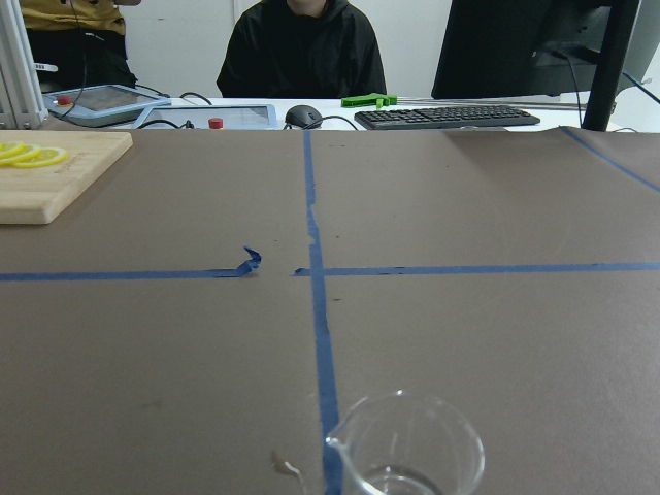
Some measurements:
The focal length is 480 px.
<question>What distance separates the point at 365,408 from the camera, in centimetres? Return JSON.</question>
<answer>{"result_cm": 25.5}</answer>
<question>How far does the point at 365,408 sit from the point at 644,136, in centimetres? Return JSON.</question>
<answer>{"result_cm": 72.7}</answer>
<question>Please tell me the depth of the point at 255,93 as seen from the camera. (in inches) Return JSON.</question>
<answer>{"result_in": 64.0}</answer>
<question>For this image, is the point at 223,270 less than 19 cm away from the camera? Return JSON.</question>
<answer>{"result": false}</answer>
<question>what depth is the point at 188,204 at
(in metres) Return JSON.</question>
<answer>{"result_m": 0.475}</answer>
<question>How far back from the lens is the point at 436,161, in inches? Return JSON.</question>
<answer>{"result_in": 24.2}</answer>
